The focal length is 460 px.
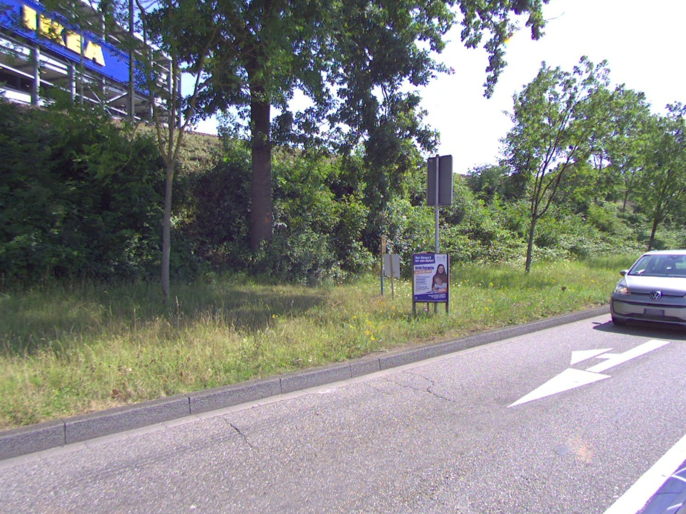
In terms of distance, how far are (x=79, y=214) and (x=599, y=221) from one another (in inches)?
1229

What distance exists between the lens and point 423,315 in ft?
24.3

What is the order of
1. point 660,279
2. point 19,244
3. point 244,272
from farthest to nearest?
point 244,272 > point 660,279 > point 19,244

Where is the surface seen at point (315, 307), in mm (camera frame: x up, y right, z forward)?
(-942, -546, 8934)

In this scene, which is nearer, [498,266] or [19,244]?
[19,244]

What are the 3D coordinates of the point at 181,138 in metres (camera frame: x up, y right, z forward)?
(2.05, -2.91, 8.05)

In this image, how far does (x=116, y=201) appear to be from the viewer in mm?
11712

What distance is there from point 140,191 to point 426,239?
379 inches

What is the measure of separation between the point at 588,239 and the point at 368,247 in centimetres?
1731

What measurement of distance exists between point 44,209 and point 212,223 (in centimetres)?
625

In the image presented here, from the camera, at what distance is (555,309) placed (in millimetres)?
9808

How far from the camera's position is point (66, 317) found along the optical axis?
6.62m

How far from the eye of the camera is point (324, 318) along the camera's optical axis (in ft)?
25.3

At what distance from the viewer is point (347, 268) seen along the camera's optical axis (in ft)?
49.9

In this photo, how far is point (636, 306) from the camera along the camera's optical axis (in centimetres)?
875

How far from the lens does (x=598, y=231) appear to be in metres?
28.8

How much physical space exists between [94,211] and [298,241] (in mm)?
5638

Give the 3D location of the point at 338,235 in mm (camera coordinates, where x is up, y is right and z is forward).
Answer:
(696, -166, 15837)

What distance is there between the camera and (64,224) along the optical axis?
9382 millimetres

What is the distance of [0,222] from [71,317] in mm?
2567

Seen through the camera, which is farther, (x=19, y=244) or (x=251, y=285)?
(x=251, y=285)

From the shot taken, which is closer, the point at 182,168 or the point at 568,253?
the point at 182,168

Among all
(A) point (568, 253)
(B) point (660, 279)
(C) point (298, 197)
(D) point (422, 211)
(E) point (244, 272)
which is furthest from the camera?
(A) point (568, 253)
